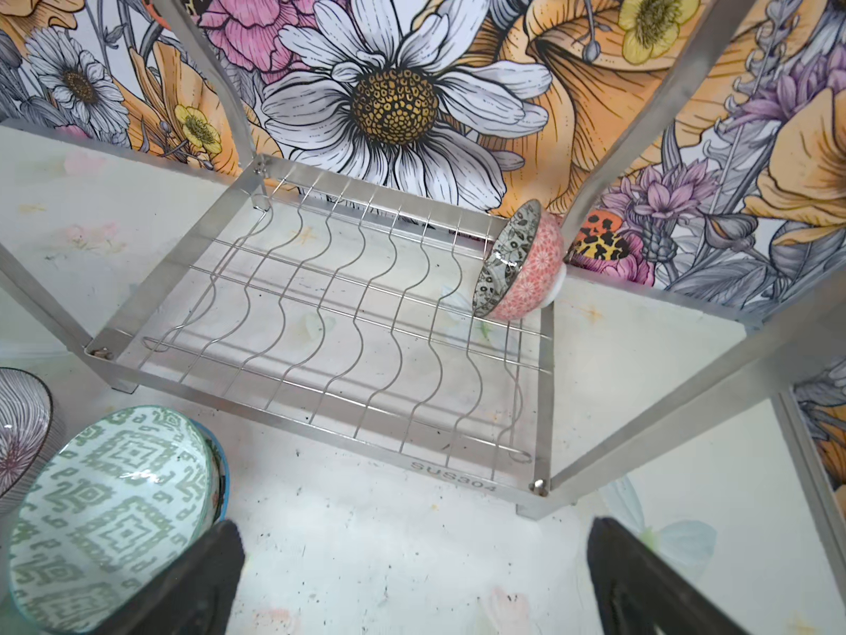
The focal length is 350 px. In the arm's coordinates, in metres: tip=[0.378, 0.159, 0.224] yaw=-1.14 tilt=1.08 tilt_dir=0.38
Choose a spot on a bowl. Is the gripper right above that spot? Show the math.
Bowl: pixel (518, 285)
Going straight down, the gripper lands at: (383, 579)
Error right in the picture ≈ 0.104 m
Error up in the picture ≈ 0.193 m
Picture right, in the arm's axes = (cos(yaw), sin(yaw)) = (cos(-1.14), sin(-1.14)) = (0.418, -0.909)
Picture up, in the arm's axes = (-sin(yaw), cos(yaw)) = (0.909, 0.418)
Move = error right × picture right + error up × picture up = 0.104 × (0.418, -0.909) + 0.193 × (0.909, 0.418) = (0.219, -0.014) m
New position = tip + move = (0.378, 0.159) + (0.219, -0.014) = (0.597, 0.145) m
Length of the move = √(0.219² + (-0.014)²) = 0.219 m
Lined up (within 0.02 m)? 0.219 ≥ 0.02, so no
